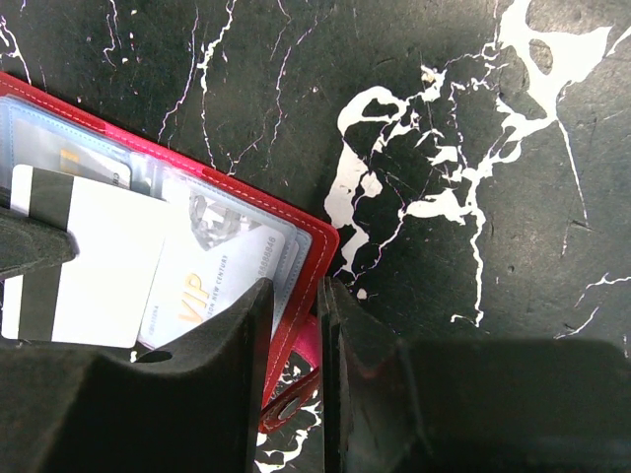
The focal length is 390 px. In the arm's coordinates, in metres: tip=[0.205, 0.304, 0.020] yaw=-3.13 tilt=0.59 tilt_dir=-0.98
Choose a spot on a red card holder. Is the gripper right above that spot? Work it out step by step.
Red card holder: at (325, 241)
Going straight down, the gripper lands at: (295, 283)
Gap right in the picture ≈ 0.011 m
Gap up in the picture ≈ 0.018 m
Picture right, in the arm's axes = (cos(yaw), sin(yaw)) = (cos(-3.13), sin(-3.13)) = (-1.000, -0.012)
Picture up, in the arm's axes = (-sin(yaw), cos(yaw)) = (0.012, -1.000)
Move = gap right × picture right + gap up × picture up = 0.011 × (-1.000, -0.012) + 0.018 × (0.012, -1.000) = (-0.011, -0.018) m
Goal = tip + move = (0.205, 0.304) + (-0.011, -0.018) = (0.194, 0.286) m
Distance to move = √((-0.011)² + (-0.018)²) = 0.021 m
Lined up (within 0.02 m)? 0.021 ≥ 0.02, so no
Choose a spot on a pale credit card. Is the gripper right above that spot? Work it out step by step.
Pale credit card: at (218, 253)
Going straight down, the gripper lands at: (295, 283)
Gap right in the picture ≈ -0.032 m
Gap up in the picture ≈ 0.008 m
Picture right, in the arm's axes = (cos(yaw), sin(yaw)) = (cos(-3.13), sin(-3.13)) = (-1.000, -0.012)
Picture up, in the arm's axes = (-sin(yaw), cos(yaw)) = (0.012, -1.000)
Move = gap right × picture right + gap up × picture up = -0.032 × (-1.000, -0.012) + 0.008 × (0.012, -1.000) = (0.032, -0.008) m
Goal = tip + move = (0.205, 0.304) + (0.032, -0.008) = (0.237, 0.296) m
Distance to move = √(0.032² + (-0.008)²) = 0.033 m
Lined up (within 0.02 m)? 0.033 ≥ 0.02, so no
